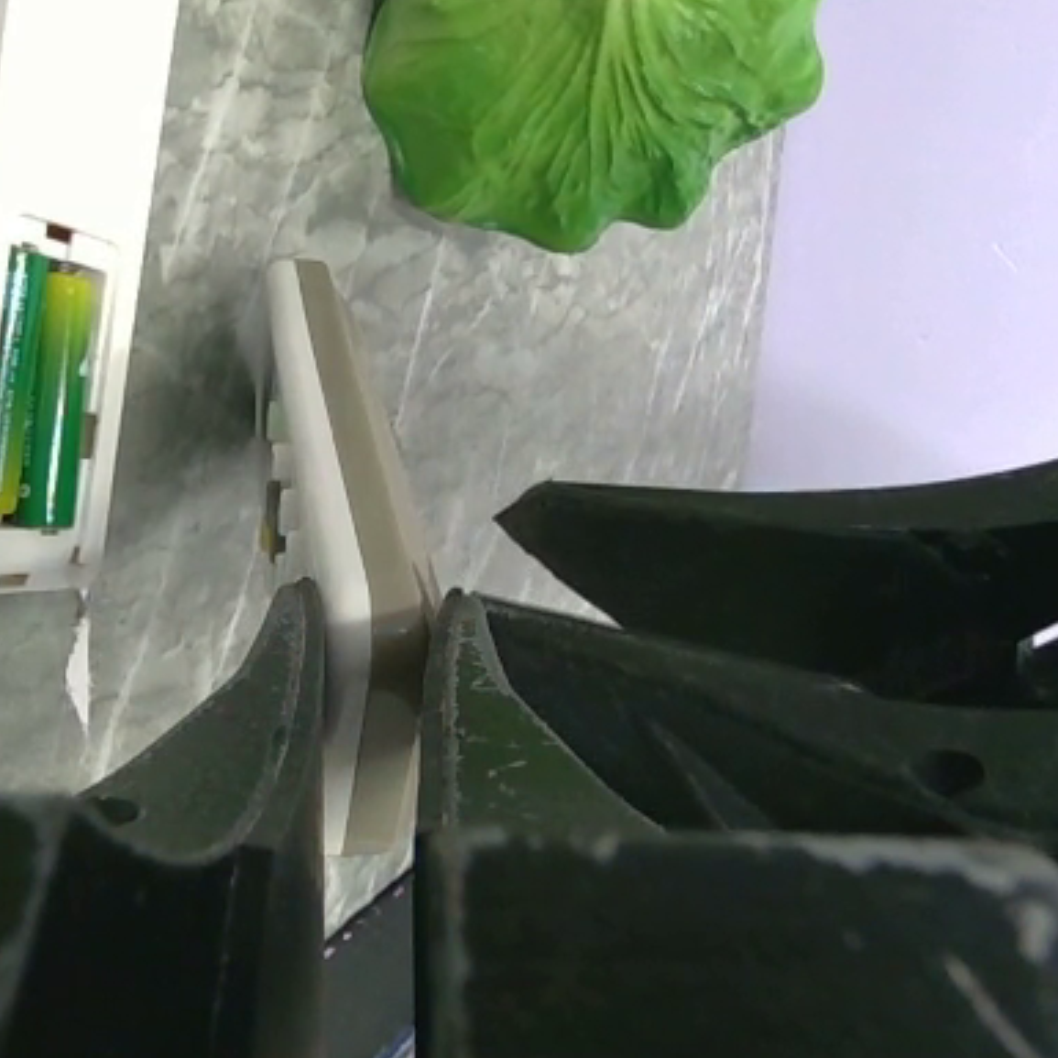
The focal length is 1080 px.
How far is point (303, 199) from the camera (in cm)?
26.3
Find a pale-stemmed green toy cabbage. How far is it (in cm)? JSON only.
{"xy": [597, 15], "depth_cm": 24.9}
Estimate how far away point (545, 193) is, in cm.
29.3
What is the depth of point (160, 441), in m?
0.23
